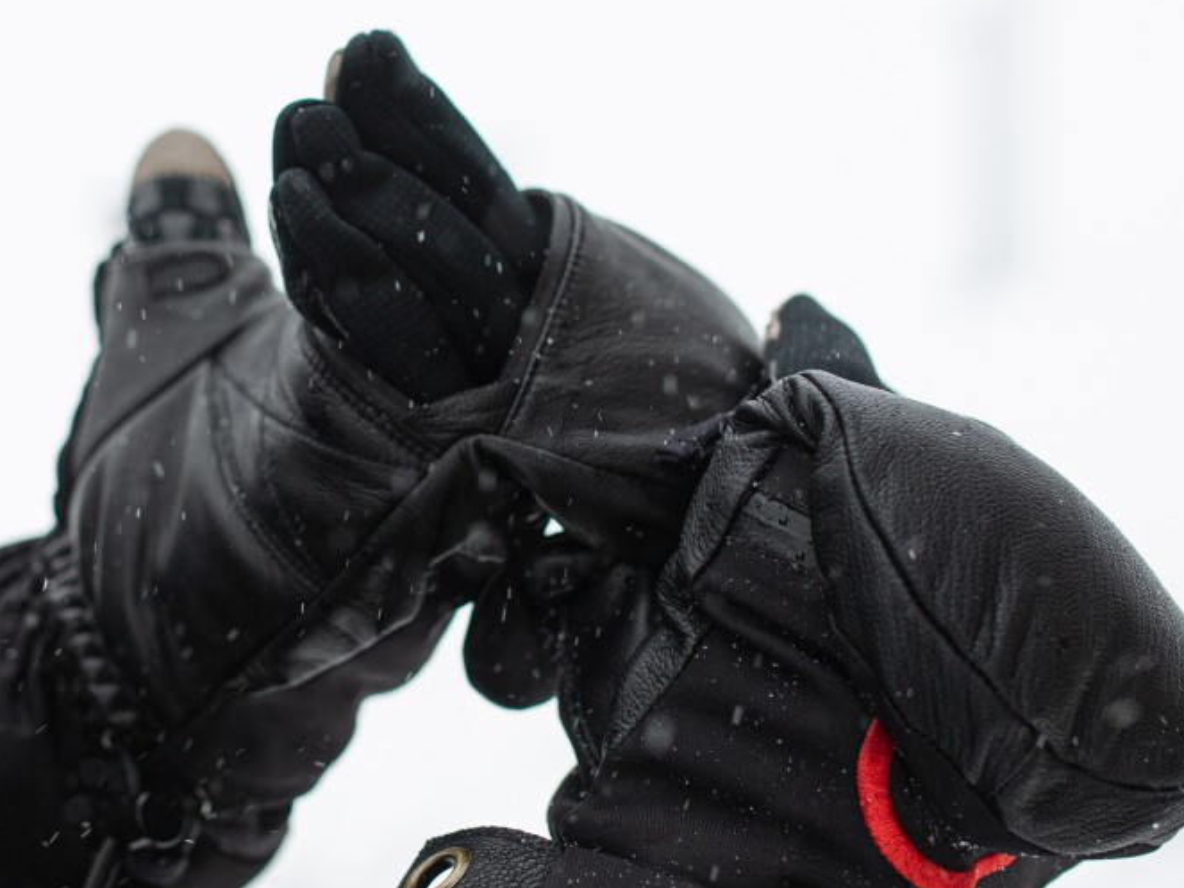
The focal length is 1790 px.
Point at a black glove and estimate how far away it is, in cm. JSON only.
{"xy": [240, 578], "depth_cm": 47.8}
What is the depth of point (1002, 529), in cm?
35.2
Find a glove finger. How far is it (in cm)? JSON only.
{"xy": [411, 233], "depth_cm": 42.3}
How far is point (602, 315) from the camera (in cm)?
43.9
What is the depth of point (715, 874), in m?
0.352
